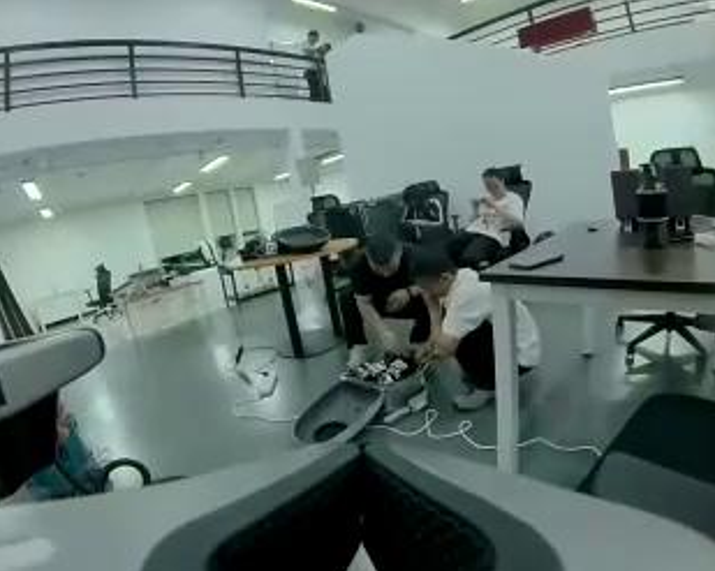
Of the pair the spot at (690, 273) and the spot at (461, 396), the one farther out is the spot at (461, 396).
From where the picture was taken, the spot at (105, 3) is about 340 cm away.
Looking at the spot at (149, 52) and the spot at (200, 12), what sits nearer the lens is the spot at (149, 52).
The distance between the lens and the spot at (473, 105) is 365 cm.
